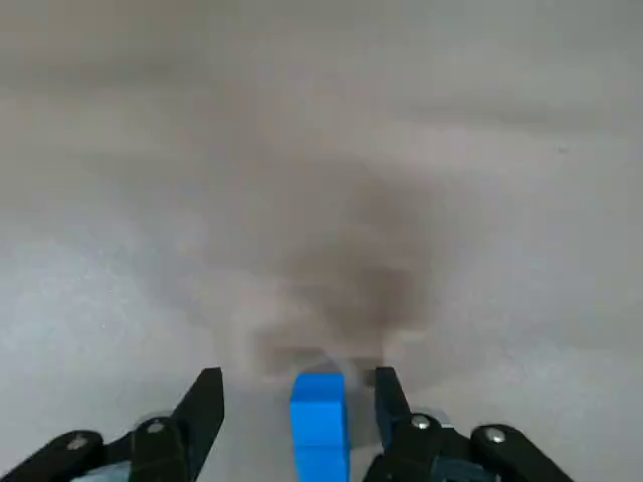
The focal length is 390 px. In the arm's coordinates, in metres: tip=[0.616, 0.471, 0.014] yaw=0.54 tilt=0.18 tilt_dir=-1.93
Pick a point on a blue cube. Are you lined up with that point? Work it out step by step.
Blue cube: pixel (318, 416)
Spot straight below the gripper: (301, 378)
Error right in the picture ≈ 0.010 m
Error up in the picture ≈ -0.003 m
Picture right, in the arm's axes = (cos(yaw), sin(yaw)) = (cos(0.54), sin(0.54)) = (0.858, 0.514)
Picture up, in the arm's axes = (-sin(yaw), cos(yaw)) = (-0.514, 0.858)
Move = error right * picture right + error up * picture up = 0.010 * (0.858, 0.514) + (-0.003) * (-0.514, 0.858) = (0.010, 0.003) m
Target = tip + move = (0.616, 0.471) + (0.010, 0.003) = (0.626, 0.474) m
Length of the move = sqrt(0.010^2 + 0.003^2) = 0.010 m
Lined up (within 0.02 m)? 0.010 < 0.02, so yes
